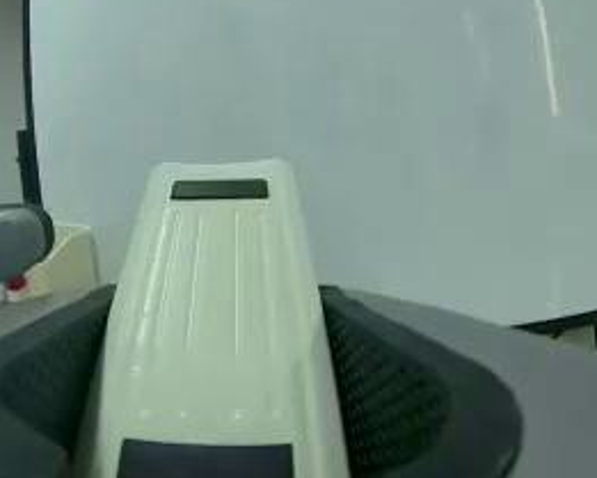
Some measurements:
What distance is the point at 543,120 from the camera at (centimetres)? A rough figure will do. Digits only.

36

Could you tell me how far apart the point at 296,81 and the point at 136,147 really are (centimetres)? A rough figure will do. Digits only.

25

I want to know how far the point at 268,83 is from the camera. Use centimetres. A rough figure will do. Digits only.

39

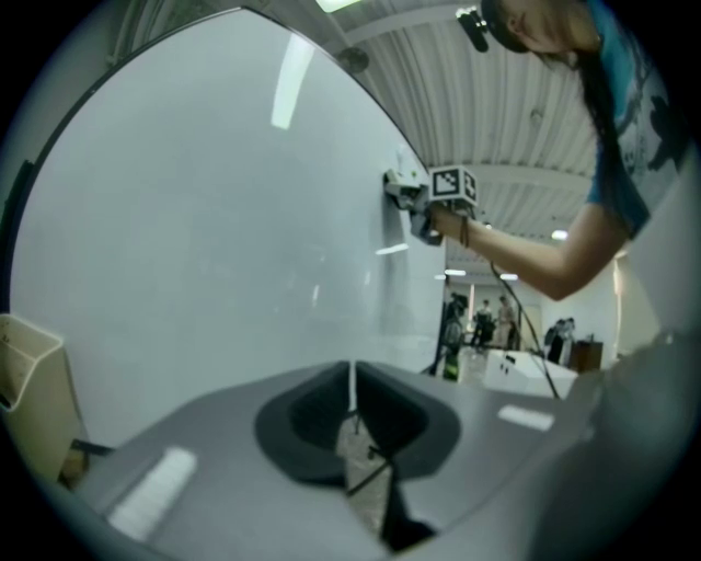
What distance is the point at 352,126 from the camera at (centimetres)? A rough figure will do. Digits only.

31

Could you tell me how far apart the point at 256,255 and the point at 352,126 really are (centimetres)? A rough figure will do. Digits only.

38

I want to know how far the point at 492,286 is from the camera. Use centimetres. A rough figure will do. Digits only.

395

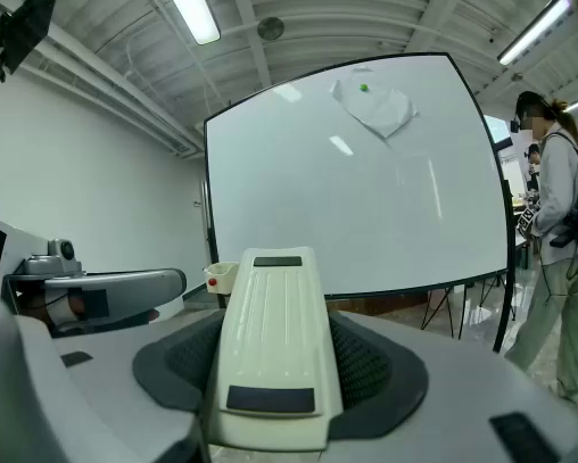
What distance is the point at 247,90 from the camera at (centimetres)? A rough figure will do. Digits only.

179

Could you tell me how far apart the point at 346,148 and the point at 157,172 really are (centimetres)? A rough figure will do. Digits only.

248

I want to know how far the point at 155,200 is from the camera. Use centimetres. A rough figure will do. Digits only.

188

